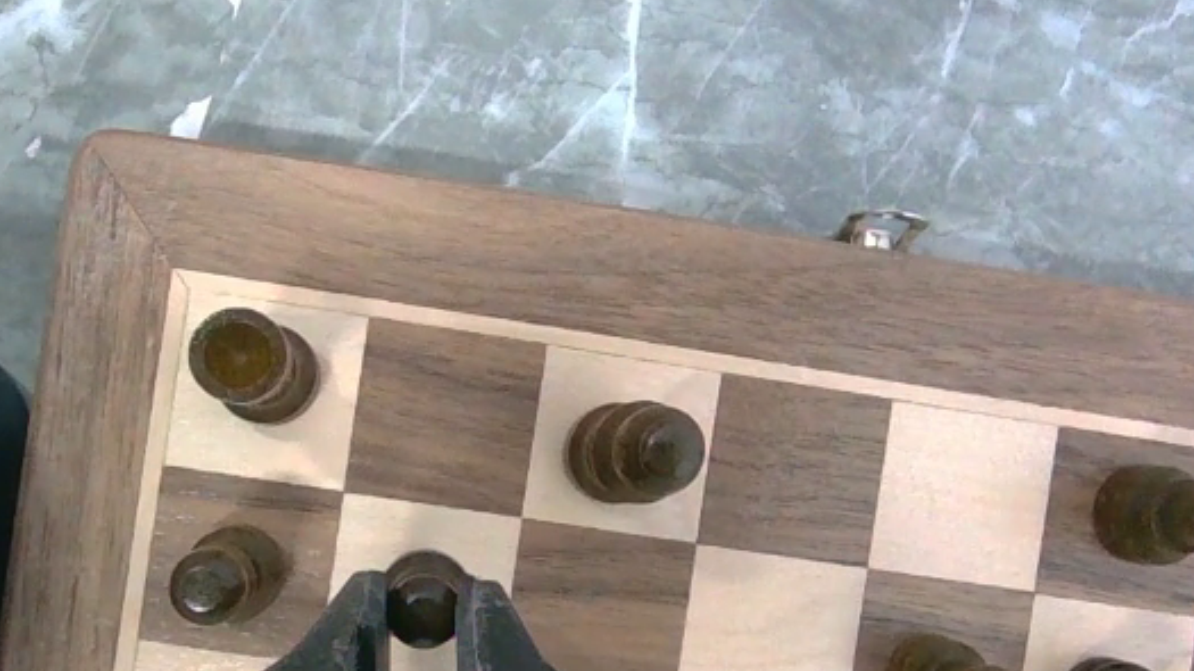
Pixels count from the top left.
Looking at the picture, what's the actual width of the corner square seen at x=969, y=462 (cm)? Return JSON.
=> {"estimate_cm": 3.0}
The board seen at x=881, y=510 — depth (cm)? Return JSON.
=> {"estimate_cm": 17.2}
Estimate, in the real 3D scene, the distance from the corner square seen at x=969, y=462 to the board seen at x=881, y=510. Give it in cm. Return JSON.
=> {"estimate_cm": 1.8}
